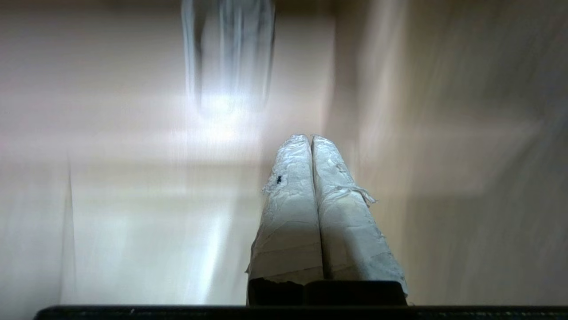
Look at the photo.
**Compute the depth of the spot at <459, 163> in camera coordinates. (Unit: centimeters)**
28.7 centimeters

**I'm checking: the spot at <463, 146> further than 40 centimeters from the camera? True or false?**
false

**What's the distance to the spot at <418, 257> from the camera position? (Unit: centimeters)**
36.1 centimeters

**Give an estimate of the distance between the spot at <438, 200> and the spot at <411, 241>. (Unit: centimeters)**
8.0 centimeters

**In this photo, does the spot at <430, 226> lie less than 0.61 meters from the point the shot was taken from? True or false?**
true

